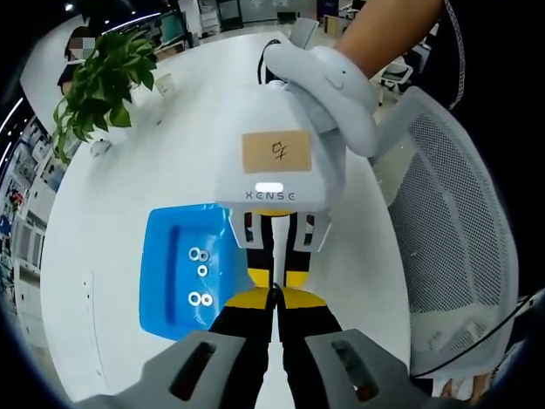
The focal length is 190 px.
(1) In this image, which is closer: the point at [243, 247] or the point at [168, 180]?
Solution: point at [243, 247]
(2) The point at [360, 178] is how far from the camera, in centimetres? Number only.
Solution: 27.7
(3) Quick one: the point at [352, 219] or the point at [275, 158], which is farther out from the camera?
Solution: point at [352, 219]
